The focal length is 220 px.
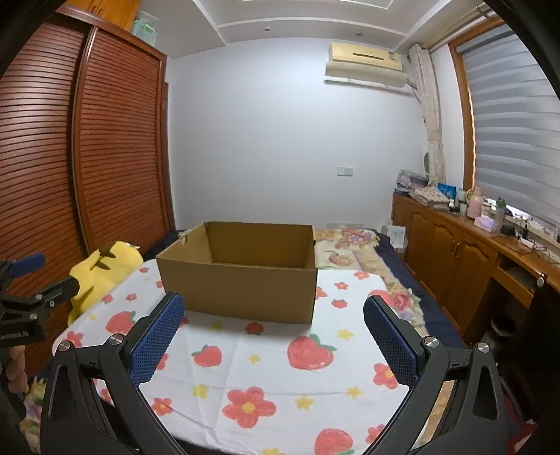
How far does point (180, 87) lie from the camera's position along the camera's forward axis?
1917mm

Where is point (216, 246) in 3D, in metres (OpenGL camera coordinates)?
(-0.166, -0.043, -0.606)

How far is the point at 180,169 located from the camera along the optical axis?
2.252m

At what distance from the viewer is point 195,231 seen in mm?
536

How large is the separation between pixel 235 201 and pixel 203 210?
402 millimetres

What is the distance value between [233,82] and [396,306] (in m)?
2.415

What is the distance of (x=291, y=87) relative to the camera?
1866 mm

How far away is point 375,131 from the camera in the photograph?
1932 millimetres

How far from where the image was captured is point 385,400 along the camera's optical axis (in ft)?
0.659

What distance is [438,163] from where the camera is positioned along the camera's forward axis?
1545 mm

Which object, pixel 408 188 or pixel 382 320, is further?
pixel 408 188

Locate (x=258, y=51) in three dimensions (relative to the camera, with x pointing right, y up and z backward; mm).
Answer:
(-172, 1958, -1736)

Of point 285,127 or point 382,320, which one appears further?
point 285,127

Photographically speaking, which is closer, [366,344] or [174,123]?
[366,344]

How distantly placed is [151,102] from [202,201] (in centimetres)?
140.9

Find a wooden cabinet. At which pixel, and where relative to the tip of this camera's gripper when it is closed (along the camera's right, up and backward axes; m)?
(450, 259), offset (1.232, -0.156, -0.988)

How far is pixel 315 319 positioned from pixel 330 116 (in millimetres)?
2118

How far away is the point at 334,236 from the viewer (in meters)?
1.480
